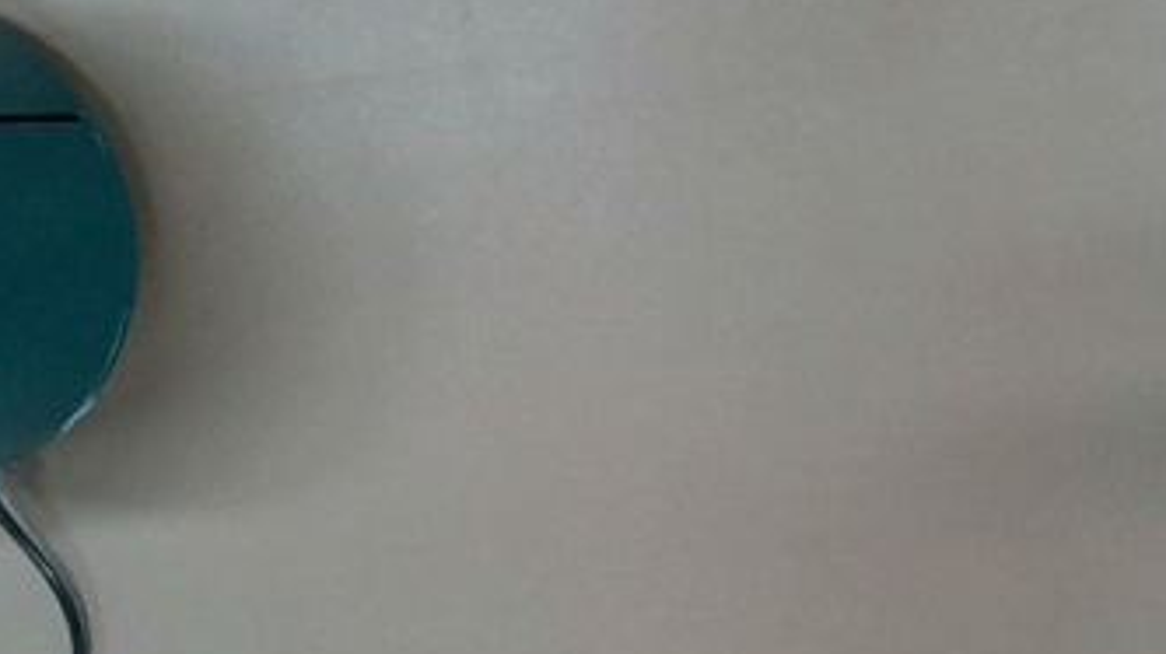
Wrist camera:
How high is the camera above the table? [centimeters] ~63.6 centimeters
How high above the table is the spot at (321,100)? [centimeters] ~0.0 centimeters
